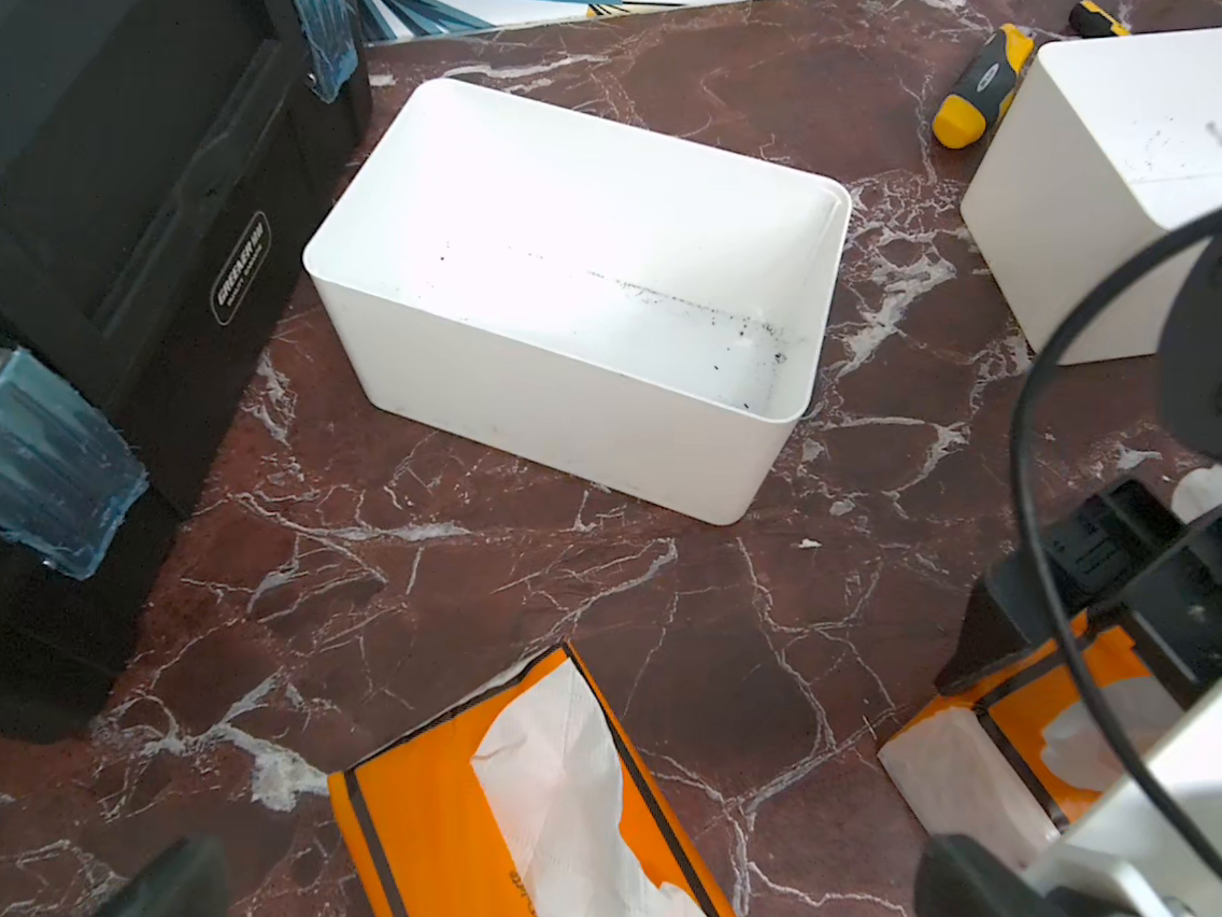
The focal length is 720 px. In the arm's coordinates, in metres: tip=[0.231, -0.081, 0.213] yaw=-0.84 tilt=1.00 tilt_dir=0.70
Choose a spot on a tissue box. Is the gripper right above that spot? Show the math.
Tissue box: at (538, 883)
Where the gripper would land: (547, 892)
Offset right in the image ≈ -0.003 m
Offset up in the image ≈ 0.003 m
Image right, in the arm's axes = (cos(yaw), sin(yaw)) = (cos(-0.84), sin(-0.84)) = (0.667, -0.745)
Image up, in the arm's axes = (-sin(yaw), cos(yaw)) = (0.745, 0.667)
Move = offset right × image right + offset up × image up = -0.003 × (0.667, -0.745) + 0.003 × (0.745, 0.667) = (0.000, 0.004) m
Goal = tip + move = (0.231, -0.081) + (0.000, 0.004) = (0.231, -0.077) m
Distance to move = √(0.000² + 0.004²) = 0.004 m
Lined up (within 0.02 m)? 0.004 < 0.02, so yes
